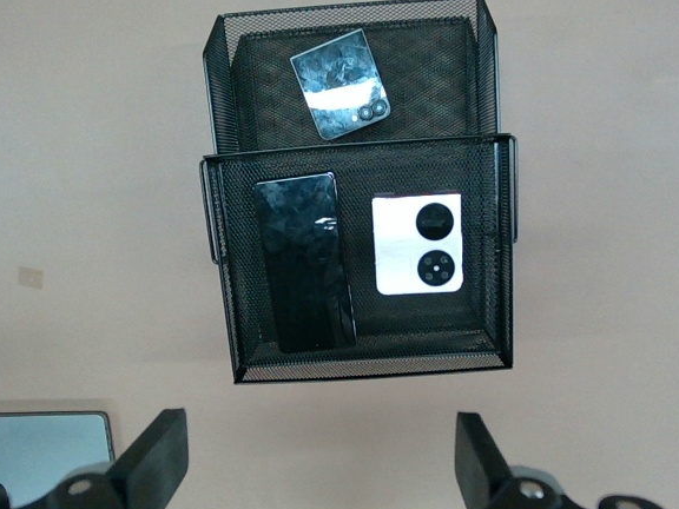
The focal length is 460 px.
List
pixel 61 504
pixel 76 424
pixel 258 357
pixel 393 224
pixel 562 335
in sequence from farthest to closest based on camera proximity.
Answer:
pixel 76 424
pixel 562 335
pixel 258 357
pixel 393 224
pixel 61 504

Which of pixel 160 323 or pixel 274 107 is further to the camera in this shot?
pixel 160 323

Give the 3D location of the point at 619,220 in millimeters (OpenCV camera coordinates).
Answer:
(322, -39, 511)

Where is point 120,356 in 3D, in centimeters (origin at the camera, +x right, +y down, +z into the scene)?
(-27.2, 12.7, 57.4)

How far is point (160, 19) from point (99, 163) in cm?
17.4

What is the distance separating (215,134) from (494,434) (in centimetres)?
48.0

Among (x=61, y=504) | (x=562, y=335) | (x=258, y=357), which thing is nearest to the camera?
(x=61, y=504)

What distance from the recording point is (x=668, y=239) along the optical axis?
1.678ft

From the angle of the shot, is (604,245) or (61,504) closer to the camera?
(61,504)

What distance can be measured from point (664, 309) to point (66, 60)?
745mm

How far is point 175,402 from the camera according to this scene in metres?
0.582

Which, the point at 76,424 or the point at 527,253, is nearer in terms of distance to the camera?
the point at 527,253

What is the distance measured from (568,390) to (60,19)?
0.727 metres

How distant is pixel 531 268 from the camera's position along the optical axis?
52.6cm

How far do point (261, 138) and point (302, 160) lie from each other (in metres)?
0.147

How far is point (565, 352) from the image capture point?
21.37 inches

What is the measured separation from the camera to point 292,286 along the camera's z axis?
40.5 centimetres

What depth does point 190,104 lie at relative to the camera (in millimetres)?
513

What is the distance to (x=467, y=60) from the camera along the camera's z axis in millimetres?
484

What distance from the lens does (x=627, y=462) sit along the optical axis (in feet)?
1.851

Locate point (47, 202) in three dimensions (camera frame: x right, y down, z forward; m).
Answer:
(-0.341, -0.061, 0.542)

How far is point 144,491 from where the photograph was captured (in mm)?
121

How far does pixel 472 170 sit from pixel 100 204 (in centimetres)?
42.0
